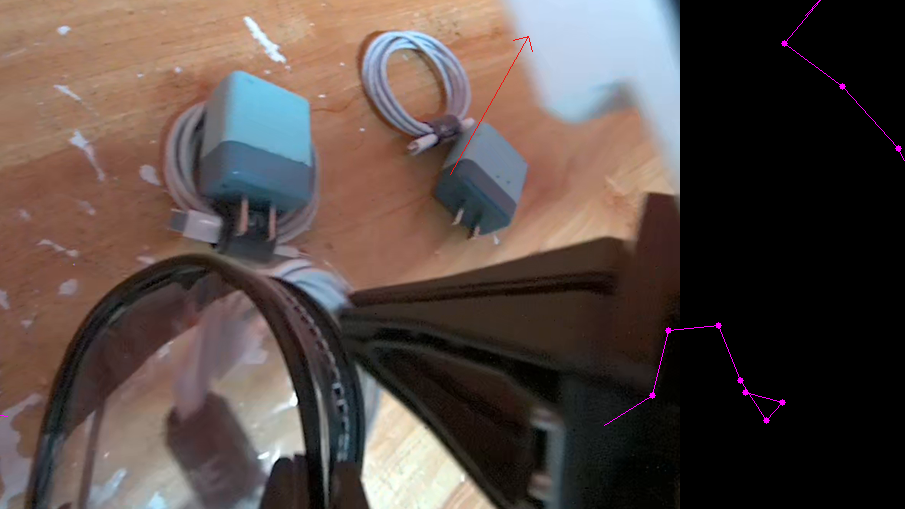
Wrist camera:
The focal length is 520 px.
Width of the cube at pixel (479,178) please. 46 mm
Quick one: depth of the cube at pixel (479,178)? 272 mm
